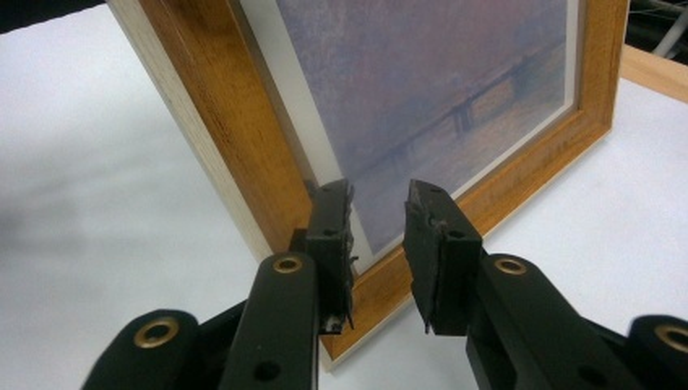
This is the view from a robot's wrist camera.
How far apart, point to point, are the surface at 289,307 and the surface at 440,255? Answer: The distance is about 3.6 centimeters.
How far apart, point to point, are the surface at 401,346 and the surface at 252,164? Answer: The distance is about 12.8 centimeters.
How far apart, point to point, are the surface at 338,124 and the surface at 193,85? Answer: The distance is about 4.5 centimeters.
Let me know the depth of the surface at 252,164. Answer: 8.9 centimeters or so.
Find the distance between the surface at 401,346 and the camera. Answer: 17.2 centimeters from the camera.
How far into the scene is the surface at 440,255, counting from the camera? Answer: 7.7 centimeters.
